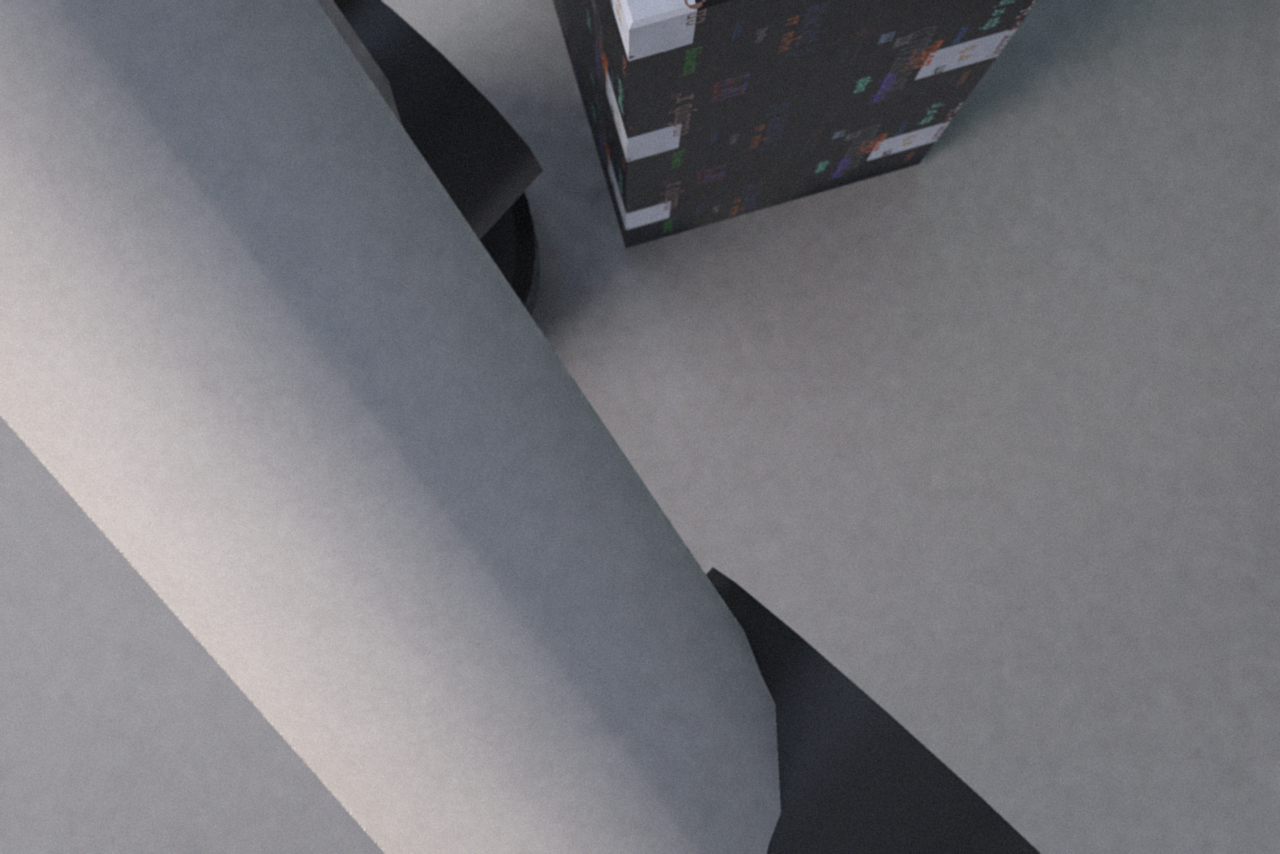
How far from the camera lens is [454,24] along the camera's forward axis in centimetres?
48.6

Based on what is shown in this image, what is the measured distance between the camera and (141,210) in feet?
0.502

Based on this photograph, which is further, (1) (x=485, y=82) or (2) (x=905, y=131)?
(1) (x=485, y=82)

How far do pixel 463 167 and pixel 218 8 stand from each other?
0.209m

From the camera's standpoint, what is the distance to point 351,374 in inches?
6.46

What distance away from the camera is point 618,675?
0.608 feet

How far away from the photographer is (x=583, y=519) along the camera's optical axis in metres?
0.182

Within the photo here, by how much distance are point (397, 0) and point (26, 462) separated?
0.140 m

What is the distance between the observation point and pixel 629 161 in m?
0.381

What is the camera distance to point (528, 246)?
450 mm

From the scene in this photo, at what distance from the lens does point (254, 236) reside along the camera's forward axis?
15.7cm

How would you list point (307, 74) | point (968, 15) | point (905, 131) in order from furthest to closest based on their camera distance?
point (905, 131) > point (968, 15) > point (307, 74)

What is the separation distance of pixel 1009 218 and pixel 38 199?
0.361 m

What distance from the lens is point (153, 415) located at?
0.161 metres

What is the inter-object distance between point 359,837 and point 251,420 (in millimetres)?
326

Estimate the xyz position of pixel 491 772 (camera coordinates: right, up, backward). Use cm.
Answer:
(-1.3, -3.1, -18.3)

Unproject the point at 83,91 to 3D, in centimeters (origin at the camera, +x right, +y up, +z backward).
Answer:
(-4.1, 2.5, -14.8)

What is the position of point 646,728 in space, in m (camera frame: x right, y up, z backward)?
(0.001, -0.028, -0.188)

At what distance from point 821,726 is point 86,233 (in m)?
0.090

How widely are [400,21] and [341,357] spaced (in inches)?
8.02

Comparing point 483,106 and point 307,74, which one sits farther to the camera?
point 483,106

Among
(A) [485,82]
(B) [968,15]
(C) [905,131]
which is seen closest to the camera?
(B) [968,15]

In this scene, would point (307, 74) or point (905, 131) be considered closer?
point (307, 74)
